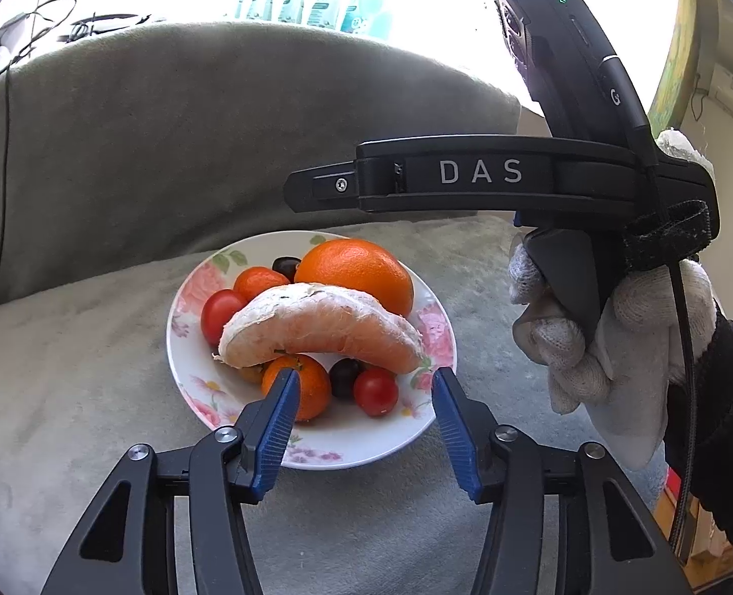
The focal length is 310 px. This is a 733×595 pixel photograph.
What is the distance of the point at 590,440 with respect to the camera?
186mm

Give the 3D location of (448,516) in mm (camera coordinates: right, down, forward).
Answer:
(45, 122, 138)

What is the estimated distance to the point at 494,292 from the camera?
0.985 ft

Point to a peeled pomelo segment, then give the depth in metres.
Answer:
(322, 328), 0.147 metres

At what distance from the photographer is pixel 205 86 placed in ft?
0.551

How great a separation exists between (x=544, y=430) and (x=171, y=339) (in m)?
0.255

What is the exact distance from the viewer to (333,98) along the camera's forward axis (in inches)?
9.16

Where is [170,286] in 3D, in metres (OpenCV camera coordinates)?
(-0.150, -0.008, 0.205)

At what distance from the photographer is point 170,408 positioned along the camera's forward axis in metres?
0.147

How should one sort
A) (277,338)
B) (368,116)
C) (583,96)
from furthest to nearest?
(368,116)
(277,338)
(583,96)

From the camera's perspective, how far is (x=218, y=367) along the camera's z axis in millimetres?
159

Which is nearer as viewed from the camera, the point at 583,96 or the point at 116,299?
the point at 583,96

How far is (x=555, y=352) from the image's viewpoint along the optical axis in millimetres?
100

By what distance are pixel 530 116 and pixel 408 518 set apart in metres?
0.550

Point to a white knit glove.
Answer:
(611,332)

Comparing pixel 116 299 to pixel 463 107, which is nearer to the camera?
pixel 116 299

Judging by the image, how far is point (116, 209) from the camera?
18.8cm

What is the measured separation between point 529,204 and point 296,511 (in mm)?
163

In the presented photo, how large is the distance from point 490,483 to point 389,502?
0.104 metres
